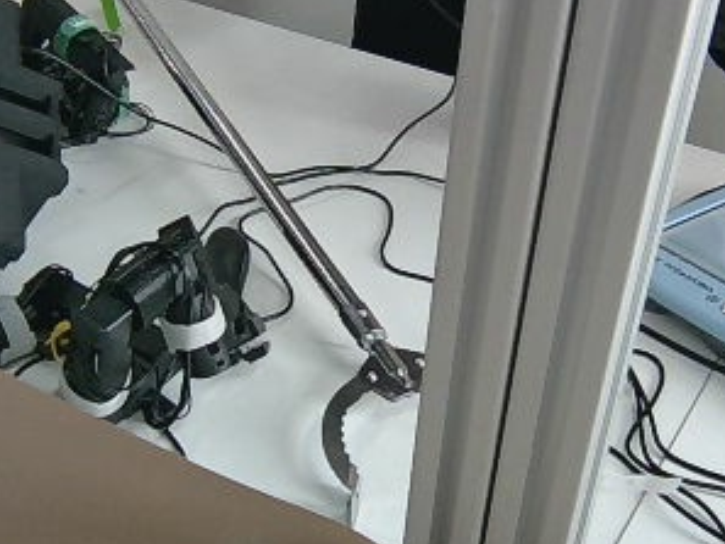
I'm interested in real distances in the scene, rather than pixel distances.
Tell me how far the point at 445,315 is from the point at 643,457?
1.221ft

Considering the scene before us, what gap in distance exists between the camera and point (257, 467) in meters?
0.660

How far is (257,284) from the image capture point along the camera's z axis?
82.6 centimetres

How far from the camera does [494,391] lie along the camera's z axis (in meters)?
0.367

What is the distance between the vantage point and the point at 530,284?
1.124ft

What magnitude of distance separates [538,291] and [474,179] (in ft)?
0.130

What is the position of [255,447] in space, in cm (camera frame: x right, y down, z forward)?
(-6.4, 10.5, 67.4)

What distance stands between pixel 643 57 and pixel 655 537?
0.408 m

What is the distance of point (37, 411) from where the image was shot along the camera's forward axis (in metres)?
0.542

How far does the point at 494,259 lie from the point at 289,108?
0.761 meters

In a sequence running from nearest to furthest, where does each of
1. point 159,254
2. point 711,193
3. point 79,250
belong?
point 159,254, point 79,250, point 711,193

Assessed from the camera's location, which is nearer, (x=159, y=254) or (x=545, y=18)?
(x=545, y=18)

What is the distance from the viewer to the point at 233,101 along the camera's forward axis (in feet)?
3.574

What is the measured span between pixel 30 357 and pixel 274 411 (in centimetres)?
16.3

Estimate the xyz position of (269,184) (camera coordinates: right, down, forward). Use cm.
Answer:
(-7.1, -6.7, 86.1)

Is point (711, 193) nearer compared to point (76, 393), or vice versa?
point (76, 393)

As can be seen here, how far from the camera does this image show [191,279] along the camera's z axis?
0.641m

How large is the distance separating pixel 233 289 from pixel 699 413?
0.313 m

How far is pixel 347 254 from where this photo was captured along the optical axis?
0.875 m

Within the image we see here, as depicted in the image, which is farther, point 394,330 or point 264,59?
point 264,59

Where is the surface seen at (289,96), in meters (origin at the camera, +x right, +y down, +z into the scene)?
(-0.072, -0.172, 1.108)

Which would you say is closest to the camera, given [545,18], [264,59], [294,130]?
[545,18]

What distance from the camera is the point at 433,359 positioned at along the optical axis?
1.225 feet
